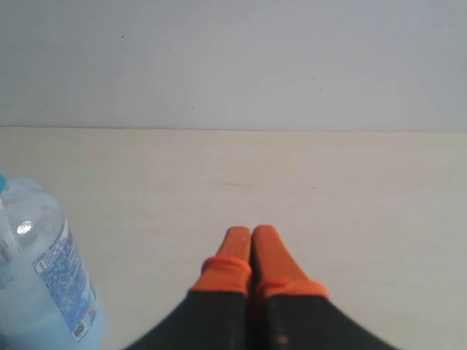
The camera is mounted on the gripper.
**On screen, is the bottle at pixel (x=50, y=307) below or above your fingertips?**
below

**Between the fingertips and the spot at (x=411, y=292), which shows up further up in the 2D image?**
the fingertips

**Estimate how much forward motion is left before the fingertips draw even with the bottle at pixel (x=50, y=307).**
5.3 in

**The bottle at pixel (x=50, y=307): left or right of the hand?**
left

